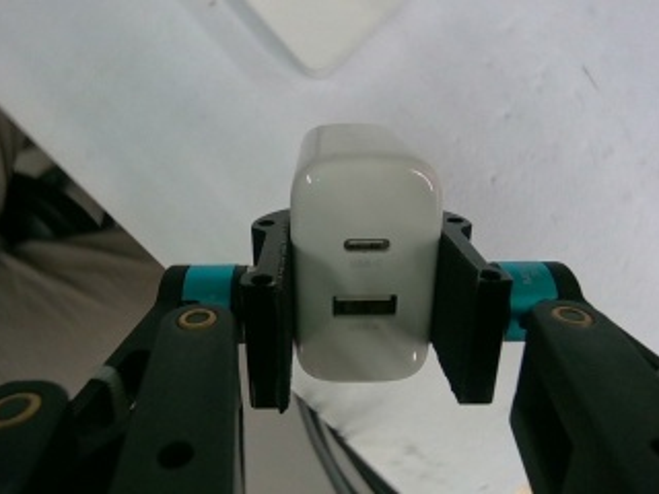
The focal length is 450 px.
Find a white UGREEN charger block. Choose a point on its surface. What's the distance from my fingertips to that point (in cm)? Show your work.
Where the fingertips would meet: pixel (348, 272), depth ≈ 11.2 cm
White UGREEN charger block: pixel (365, 217), depth ≈ 9.5 cm
Forward = object depth − fingertip depth = 9.5 − 11.2 = -1.7 cm
Right of the fingertips ≈ 0.2 cm
Down from the fingertips ≈ -1.3 cm
Straight-line distance = √(forward² + right² + down²) = √((-1.7)² + 0.2² + (-1.3)²) = 2.1 cm
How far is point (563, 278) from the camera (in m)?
0.09
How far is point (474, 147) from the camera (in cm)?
23.6
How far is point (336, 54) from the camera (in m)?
0.20
